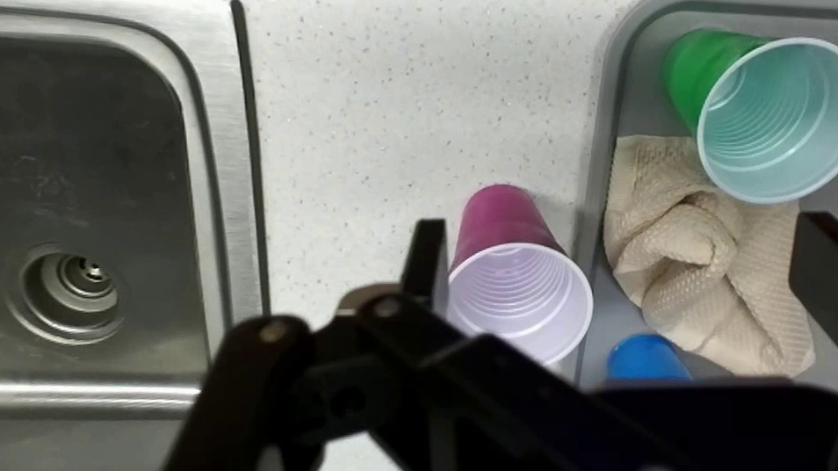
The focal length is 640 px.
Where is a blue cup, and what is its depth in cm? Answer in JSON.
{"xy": [646, 358], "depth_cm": 50.6}
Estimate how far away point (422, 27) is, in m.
0.43
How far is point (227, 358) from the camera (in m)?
0.10
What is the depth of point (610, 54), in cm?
43.6
